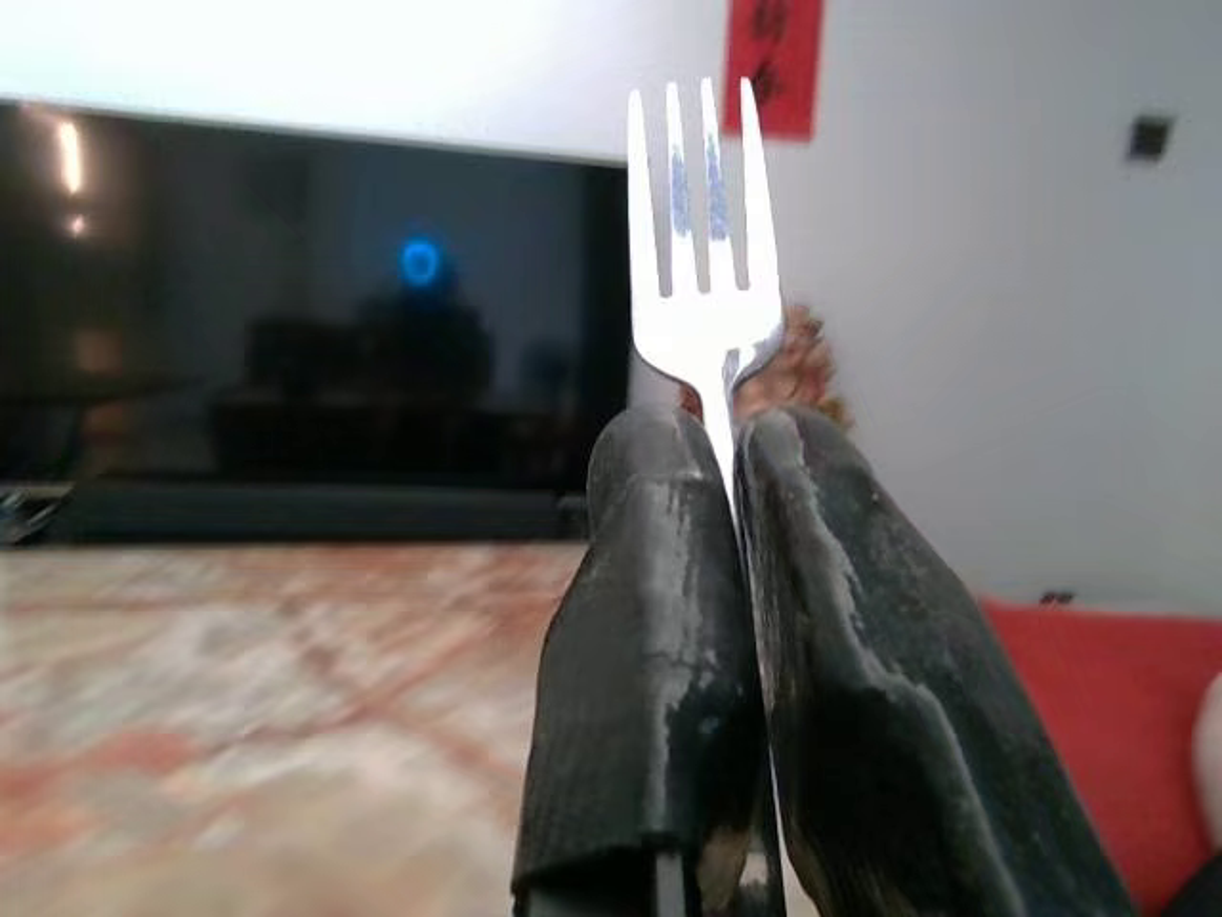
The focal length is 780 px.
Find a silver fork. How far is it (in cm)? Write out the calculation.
Pixel: (711, 339)
Edge pixels: (633, 301), (780, 296)
Span in the image = sqrt((780 - 633)^2 + (301 - 296)^2) = 147 px
True span ≈ 2.2 cm
Depth = focal length * true span / span in the image = 780 * 2.2 / 147 = 11.7 cm
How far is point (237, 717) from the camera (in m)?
0.459
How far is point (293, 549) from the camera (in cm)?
79.9
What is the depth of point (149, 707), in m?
0.464
